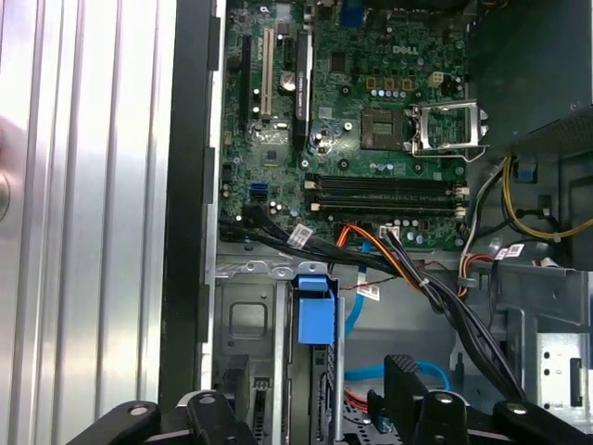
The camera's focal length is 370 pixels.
Question: Checking: how far is the motherboard @ x=371, y=138 from my camera right now? Use cm.
Answer: 36.5 cm

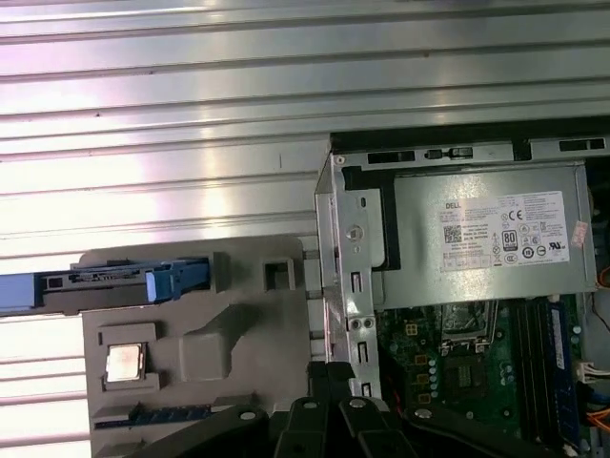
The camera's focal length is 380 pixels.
Question: Checking: how far is the disk @ x=115, y=281 from my camera right now? Use cm.
Answer: 22.1 cm

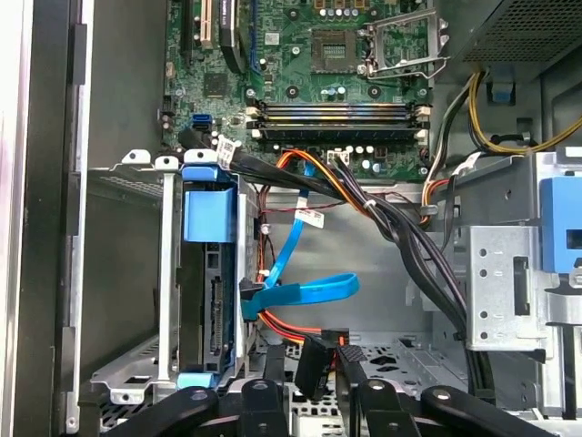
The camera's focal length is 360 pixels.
Question: Checking: how far is pixel x=438, y=305 from my camera right now? Use cm.
Answer: 21.2 cm

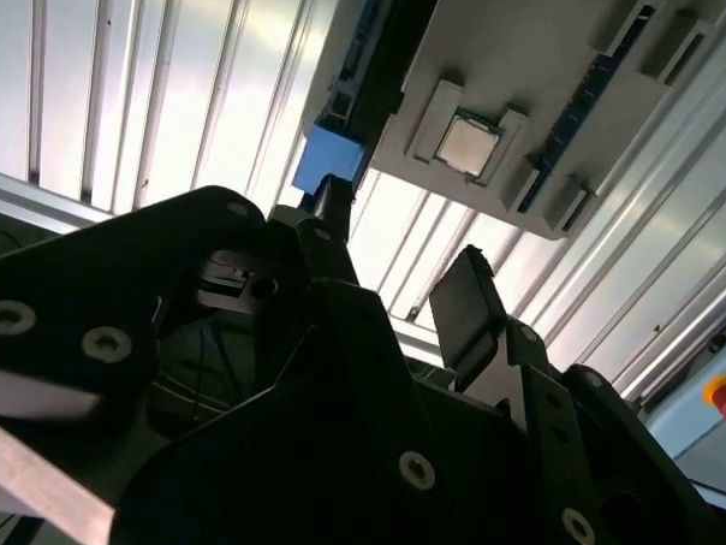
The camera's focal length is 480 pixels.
Question: Checking: how far is pixel x=398, y=129 from my camera right now? Use cm.
Answer: 32.0 cm

